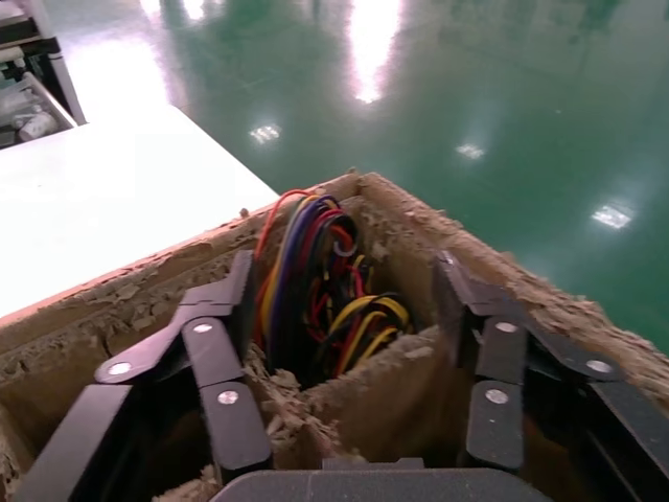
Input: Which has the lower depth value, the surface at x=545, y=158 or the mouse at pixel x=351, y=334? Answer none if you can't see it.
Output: none
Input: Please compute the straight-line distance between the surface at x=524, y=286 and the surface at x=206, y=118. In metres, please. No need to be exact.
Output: 2.14 m
